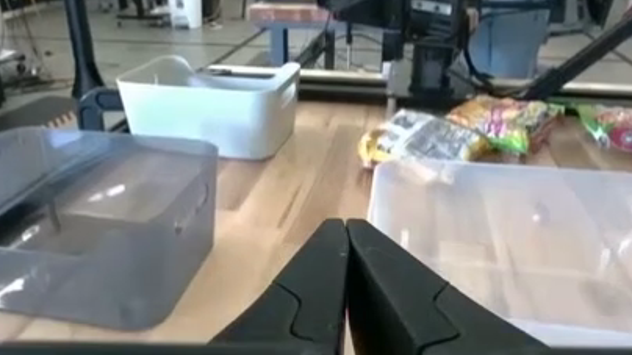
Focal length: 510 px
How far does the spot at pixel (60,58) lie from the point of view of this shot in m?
Roughly 4.05 m.
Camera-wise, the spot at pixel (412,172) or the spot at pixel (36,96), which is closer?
The spot at pixel (412,172) is closer.
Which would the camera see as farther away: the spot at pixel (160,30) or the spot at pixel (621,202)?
The spot at pixel (160,30), by depth.
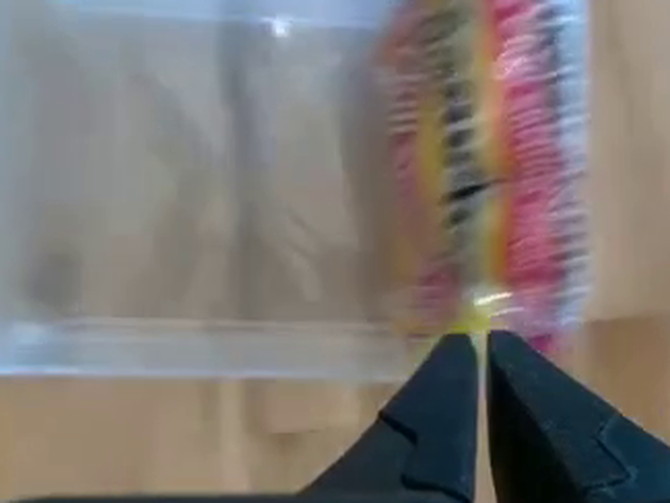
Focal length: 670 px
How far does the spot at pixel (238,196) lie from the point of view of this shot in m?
Roughly 0.26 m.
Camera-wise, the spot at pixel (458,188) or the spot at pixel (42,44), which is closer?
The spot at pixel (458,188) is closer.
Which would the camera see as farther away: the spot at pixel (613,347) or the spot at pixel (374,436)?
The spot at pixel (613,347), by depth.
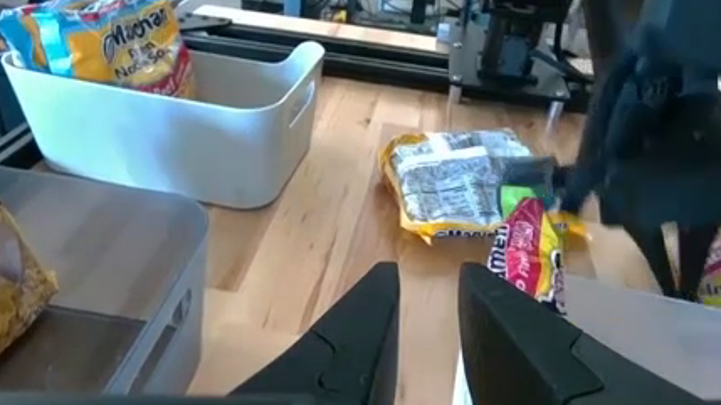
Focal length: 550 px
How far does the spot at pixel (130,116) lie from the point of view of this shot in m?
Roughly 0.35 m.
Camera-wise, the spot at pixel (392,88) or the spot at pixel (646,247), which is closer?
The spot at pixel (646,247) is closer.
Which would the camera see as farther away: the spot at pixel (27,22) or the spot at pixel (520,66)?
The spot at pixel (520,66), by depth.
